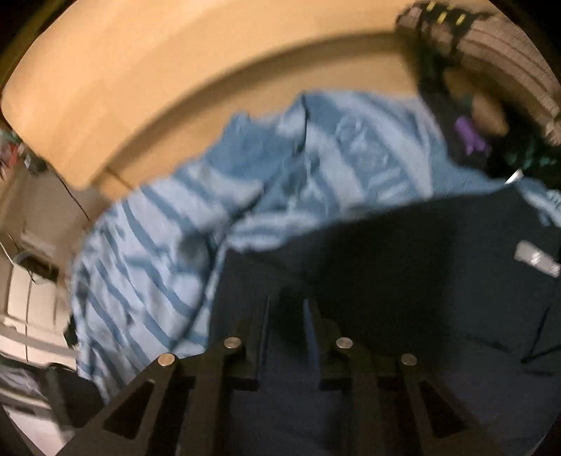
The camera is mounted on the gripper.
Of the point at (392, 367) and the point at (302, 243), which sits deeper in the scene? the point at (302, 243)
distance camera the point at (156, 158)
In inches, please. ~11.5 in
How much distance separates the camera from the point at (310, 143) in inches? ~8.4 in
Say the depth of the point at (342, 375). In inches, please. ~2.5 in
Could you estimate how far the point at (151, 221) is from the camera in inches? ~8.1 in
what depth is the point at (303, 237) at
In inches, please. ~6.6 in
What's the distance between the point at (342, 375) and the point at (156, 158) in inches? ~14.7 in
